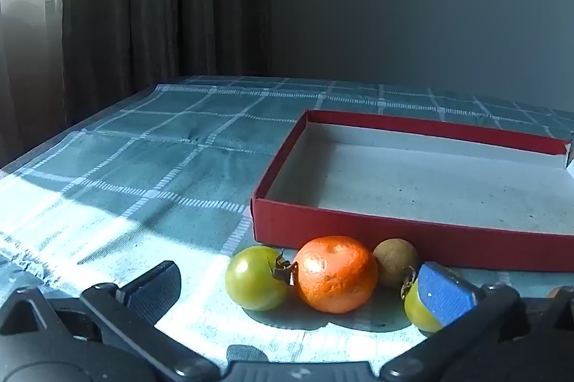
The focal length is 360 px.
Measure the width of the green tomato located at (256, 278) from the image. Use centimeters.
Approximately 3.2 centimeters
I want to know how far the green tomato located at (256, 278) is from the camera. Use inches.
Approximately 6.6 inches
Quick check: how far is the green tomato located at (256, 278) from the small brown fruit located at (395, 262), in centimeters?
Approximately 7.3 centimeters
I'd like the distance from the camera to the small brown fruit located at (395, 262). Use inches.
Approximately 7.2 inches
